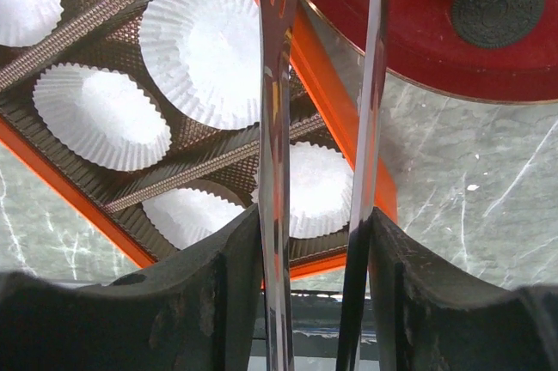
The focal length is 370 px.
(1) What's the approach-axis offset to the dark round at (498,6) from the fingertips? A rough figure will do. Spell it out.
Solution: Four inches.
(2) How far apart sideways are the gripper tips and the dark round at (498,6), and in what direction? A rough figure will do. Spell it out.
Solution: Right four inches.
